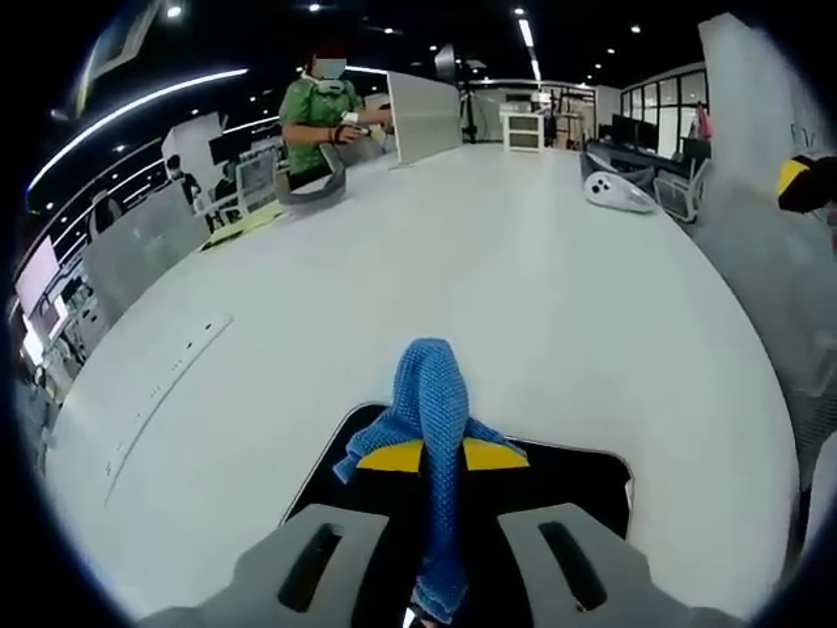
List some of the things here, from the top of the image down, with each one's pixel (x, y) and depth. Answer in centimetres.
black computer monitor: [623, 131], 204.6 cm
gray office chair: [255, 189], 185.8 cm
white game controller: [610, 190], 38.0 cm

